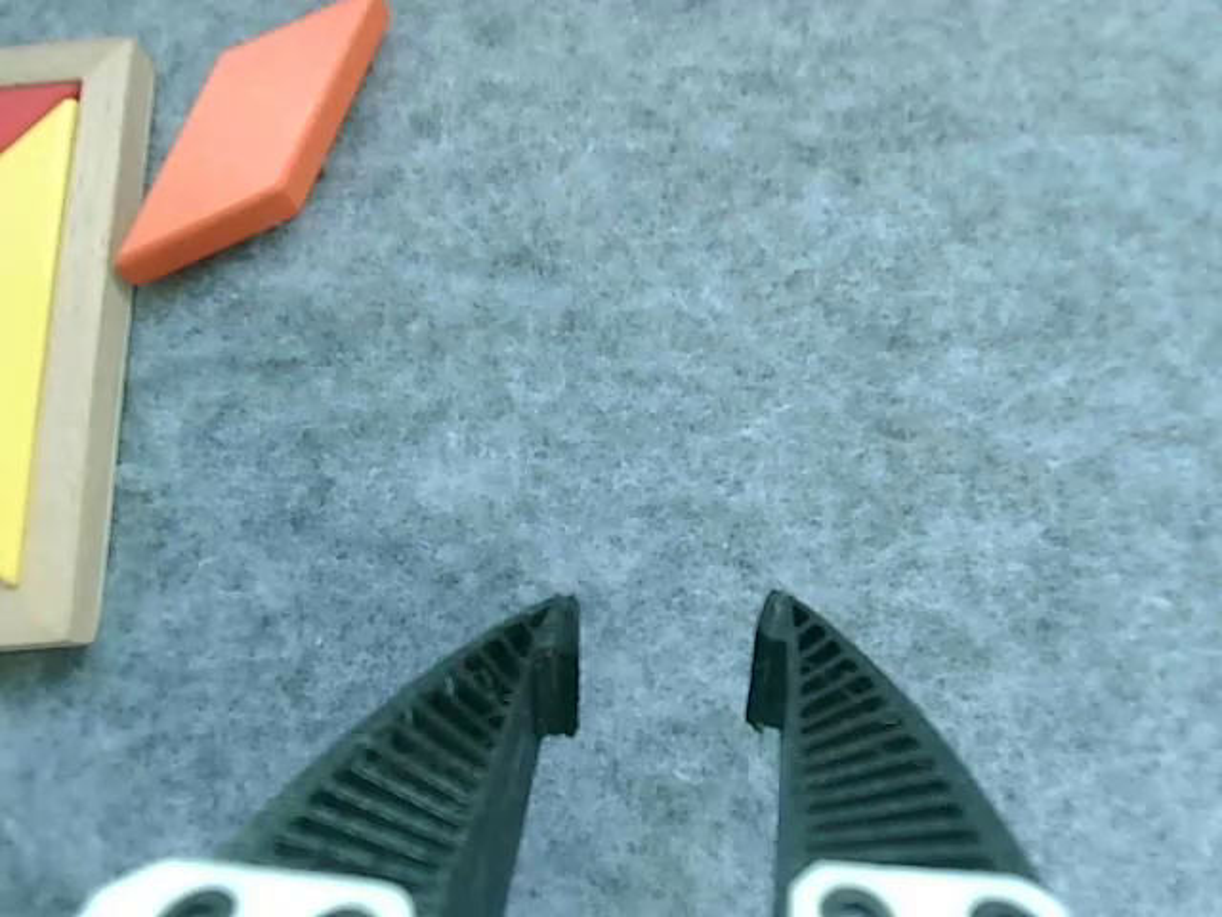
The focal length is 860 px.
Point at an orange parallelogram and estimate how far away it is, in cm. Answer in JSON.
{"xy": [258, 130], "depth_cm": 16.5}
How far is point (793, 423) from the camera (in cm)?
15.4
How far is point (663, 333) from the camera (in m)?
0.159
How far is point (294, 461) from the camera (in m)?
0.157
